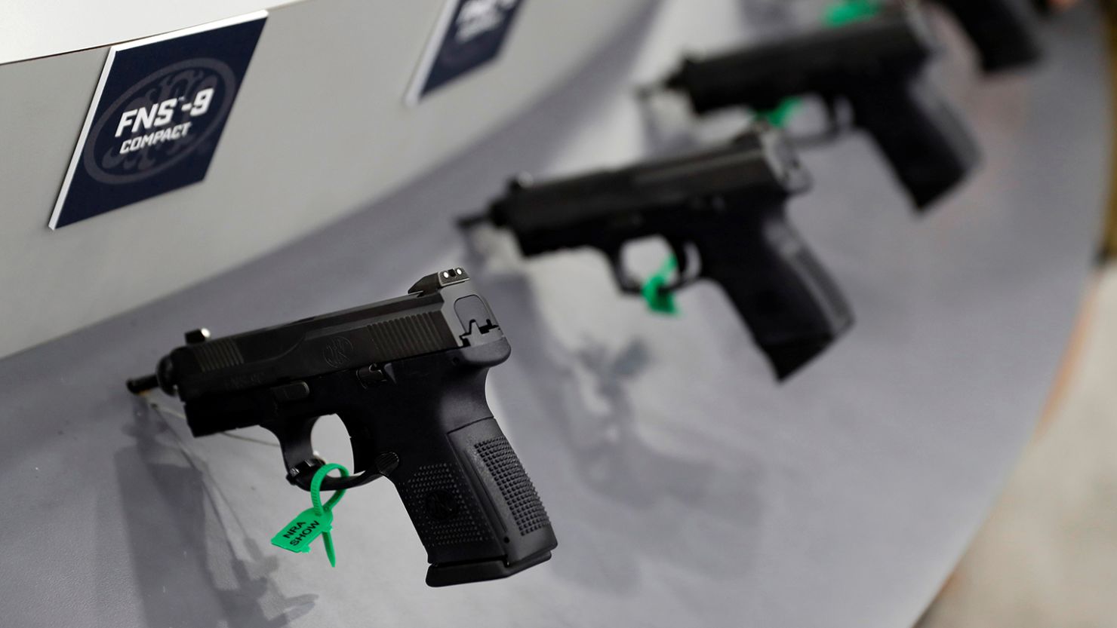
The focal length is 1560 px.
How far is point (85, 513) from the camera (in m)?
0.700
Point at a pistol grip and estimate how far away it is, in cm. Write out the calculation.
Position in the image: (460, 472)
Edges: (420, 358), (498, 577)
Apparent size = √((498 − 420)² + (577 − 358)²) = 232 px
Physical size ≈ 9.9 cm
Depth = focal length × physical size / apparent size = 1560 × 9.9 / 232 = 66.6 cm
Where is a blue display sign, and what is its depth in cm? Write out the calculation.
Position in the image: (156, 116)
Edges: (56, 228), (257, 11)
Apparent size = √((257 − 56)² + (228 − 11)²) = 296 px
Physical size ≈ 13.3 cm
Depth = focal length × physical size / apparent size = 1560 × 13.3 / 296 = 70.1 cm
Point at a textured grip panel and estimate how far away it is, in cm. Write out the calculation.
Position in the image: (514, 484)
Edges: (488, 439), (539, 529)
Apparent size = √((539 − 488)² + (529 − 439)²) = 103 px
Physical size ≈ 4.4 cm
Depth = focal length × physical size / apparent size = 1560 × 4.4 / 103 = 66.6 cm
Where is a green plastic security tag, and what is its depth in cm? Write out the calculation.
Position in the image: (313, 519)
Edges: (297, 552), (339, 464)
Apparent size = √((339 − 297)² + (552 − 464)²) = 98 px
Physical size ≈ 4.3 cm
Depth = focal length × physical size / apparent size = 1560 × 4.3 / 98 = 68.4 cm
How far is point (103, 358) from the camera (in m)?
0.761
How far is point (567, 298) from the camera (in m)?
0.939
